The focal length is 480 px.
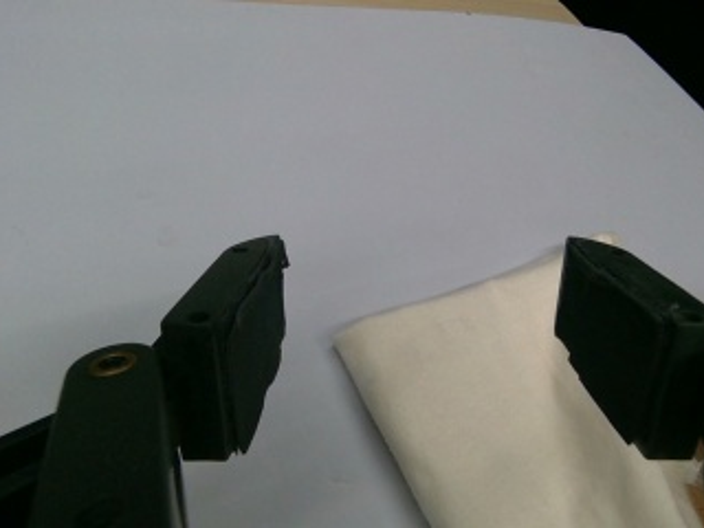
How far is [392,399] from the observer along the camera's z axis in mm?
156

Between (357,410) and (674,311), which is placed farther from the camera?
(357,410)

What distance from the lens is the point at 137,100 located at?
0.200m

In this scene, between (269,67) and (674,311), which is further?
(269,67)

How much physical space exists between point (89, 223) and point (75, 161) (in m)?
0.028

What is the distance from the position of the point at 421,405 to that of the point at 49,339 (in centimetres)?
11.2

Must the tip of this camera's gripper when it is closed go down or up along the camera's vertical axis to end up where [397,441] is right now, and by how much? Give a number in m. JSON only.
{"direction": "down", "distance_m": 0.048}

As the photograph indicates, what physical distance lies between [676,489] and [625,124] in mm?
243

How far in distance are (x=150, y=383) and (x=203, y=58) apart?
19.7 centimetres

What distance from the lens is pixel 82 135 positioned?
183 millimetres

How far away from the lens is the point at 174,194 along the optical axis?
179 mm

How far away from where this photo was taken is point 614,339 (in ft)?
0.259

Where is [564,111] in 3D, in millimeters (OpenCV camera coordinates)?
(136, -98, 294)

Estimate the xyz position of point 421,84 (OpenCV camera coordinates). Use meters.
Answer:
(0.039, -0.100, 0.264)

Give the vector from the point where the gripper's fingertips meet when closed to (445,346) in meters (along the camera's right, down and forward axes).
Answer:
(0.016, 0.023, 0.061)

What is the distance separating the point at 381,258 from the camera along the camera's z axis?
18.9 cm

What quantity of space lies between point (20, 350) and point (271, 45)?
18.0cm

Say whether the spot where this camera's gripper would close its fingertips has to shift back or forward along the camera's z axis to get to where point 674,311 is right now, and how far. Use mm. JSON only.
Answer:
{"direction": "back", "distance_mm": 42}

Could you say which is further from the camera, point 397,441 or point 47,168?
point 47,168

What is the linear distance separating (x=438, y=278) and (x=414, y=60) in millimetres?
151

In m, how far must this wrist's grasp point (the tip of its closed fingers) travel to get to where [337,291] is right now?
0.067

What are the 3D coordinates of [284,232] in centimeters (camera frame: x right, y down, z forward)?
(-2.5, -1.2, 18.3)

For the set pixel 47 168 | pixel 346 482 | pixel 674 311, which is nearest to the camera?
pixel 674 311

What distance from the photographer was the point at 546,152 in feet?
0.864

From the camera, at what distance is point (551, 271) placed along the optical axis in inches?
8.25

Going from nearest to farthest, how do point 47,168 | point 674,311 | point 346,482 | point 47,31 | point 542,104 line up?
1. point 674,311
2. point 346,482
3. point 47,168
4. point 47,31
5. point 542,104

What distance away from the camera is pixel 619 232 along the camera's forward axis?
24.3 centimetres
